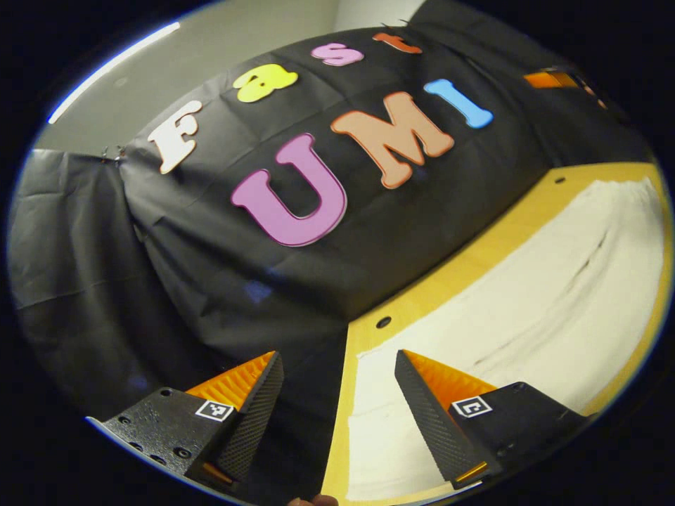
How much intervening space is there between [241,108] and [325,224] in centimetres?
54.5

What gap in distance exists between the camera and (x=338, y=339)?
0.706 meters

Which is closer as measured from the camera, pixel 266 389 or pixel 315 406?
pixel 266 389

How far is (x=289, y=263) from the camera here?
0.638 metres

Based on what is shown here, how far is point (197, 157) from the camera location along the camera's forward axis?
54.9 centimetres

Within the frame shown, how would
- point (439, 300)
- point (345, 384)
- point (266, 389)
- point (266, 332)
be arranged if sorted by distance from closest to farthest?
1. point (266, 389)
2. point (345, 384)
3. point (439, 300)
4. point (266, 332)

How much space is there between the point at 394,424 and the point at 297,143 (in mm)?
771

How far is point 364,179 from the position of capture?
595mm

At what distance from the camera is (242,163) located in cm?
57.1

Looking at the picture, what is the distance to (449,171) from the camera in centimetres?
59.8

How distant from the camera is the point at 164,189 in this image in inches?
21.24

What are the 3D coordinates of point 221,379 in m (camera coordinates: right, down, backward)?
(-0.063, 0.078, -0.092)

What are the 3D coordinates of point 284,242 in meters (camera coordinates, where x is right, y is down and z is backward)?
(-0.150, -0.033, -0.622)

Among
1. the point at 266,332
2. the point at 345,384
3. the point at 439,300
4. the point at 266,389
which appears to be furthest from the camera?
the point at 266,332

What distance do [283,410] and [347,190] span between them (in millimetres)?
897

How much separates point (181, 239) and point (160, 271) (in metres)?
0.143

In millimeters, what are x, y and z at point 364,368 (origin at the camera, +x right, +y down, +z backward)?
(63, 305, -457)

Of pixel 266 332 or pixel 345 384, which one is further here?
pixel 266 332

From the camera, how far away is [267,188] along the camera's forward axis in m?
0.589

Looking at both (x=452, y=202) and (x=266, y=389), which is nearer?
(x=266, y=389)

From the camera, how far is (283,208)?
605 mm

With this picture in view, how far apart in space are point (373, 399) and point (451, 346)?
18.3 centimetres

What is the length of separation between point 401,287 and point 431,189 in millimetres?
365
